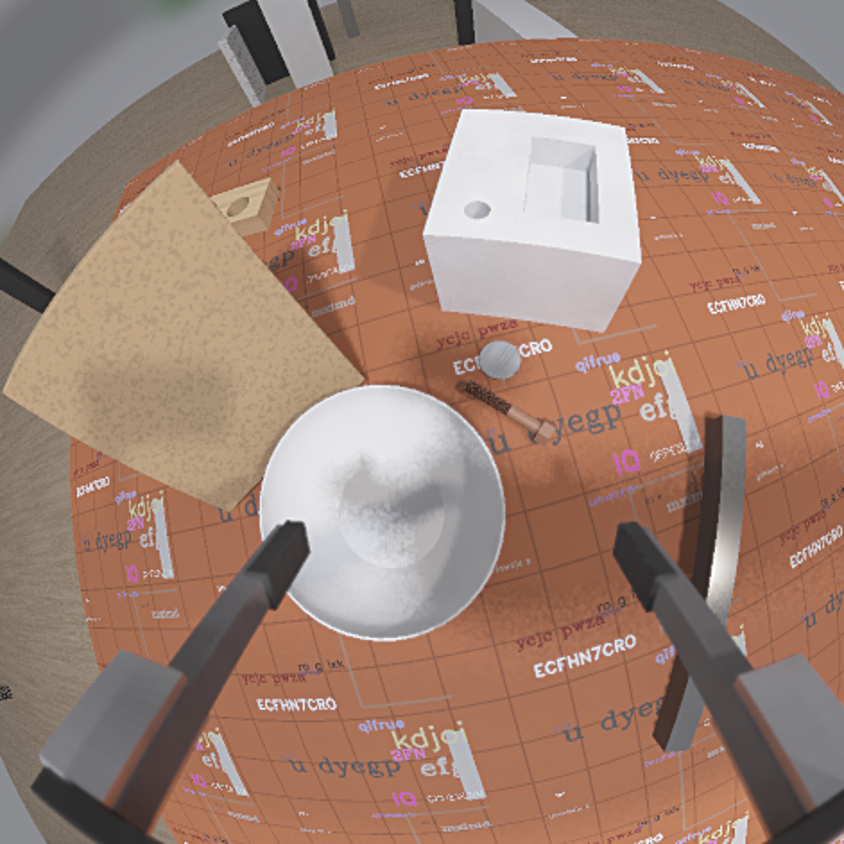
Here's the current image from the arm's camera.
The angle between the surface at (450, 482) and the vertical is 56°.
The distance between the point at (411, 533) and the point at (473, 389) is 8.8 cm.
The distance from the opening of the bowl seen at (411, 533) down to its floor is 3.5 cm.
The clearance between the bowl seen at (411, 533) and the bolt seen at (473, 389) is 3.0 cm.
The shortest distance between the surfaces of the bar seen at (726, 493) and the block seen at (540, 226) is 8.7 cm.
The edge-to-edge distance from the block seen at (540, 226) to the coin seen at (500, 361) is 1.7 cm.
